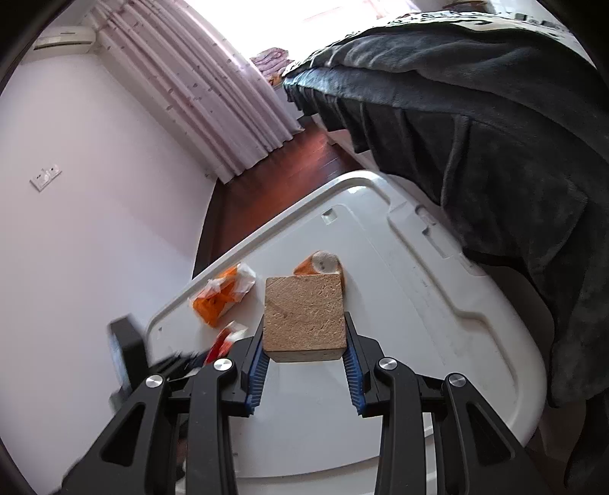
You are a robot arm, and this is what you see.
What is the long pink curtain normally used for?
Covering a window
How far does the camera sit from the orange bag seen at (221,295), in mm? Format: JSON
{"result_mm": 321}
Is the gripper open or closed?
Closed on an object
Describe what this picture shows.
A black gripper holds a tan block above a white plastic surface with orange and red packages on it, in a room with a pink curtain and dark grey bedding.
